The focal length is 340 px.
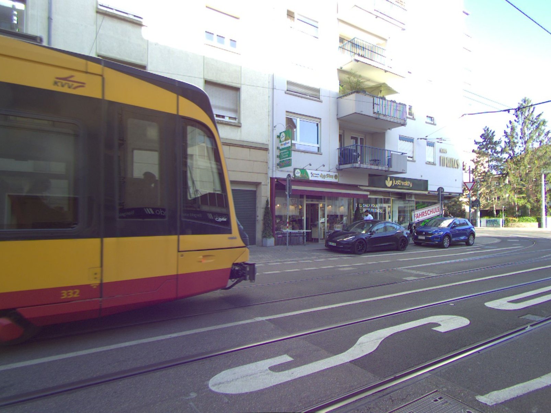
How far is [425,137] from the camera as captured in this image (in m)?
23.7

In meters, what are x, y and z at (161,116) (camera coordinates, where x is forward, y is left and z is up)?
(4.50, 1.49, 1.13)

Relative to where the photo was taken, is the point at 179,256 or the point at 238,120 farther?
the point at 238,120

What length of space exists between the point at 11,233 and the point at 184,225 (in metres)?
1.83

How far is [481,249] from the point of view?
14.3m

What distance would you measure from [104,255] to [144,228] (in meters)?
0.53

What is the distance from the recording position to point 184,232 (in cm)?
458

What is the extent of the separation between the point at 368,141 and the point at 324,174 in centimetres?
555

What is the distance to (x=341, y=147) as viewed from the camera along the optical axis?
18741 mm

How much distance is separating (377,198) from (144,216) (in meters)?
23.3

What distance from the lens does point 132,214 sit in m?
4.20

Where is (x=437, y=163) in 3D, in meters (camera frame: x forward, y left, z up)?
(24.41, -11.75, 3.02)

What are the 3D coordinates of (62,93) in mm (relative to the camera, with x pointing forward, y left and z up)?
(3884, 2405, 1223)

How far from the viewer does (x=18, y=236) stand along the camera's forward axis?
11.9 feet

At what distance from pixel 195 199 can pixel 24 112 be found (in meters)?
2.10

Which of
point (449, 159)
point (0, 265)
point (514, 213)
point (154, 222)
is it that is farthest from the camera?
point (514, 213)

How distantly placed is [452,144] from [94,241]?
27.1 meters

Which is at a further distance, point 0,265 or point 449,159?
point 449,159

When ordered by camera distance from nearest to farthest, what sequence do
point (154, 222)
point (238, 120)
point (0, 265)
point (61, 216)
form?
point (0, 265), point (61, 216), point (154, 222), point (238, 120)

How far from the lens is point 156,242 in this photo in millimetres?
4326

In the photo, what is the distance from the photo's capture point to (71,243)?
383 centimetres

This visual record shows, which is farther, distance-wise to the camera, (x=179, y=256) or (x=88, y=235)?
(x=179, y=256)

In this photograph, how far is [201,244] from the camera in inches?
187
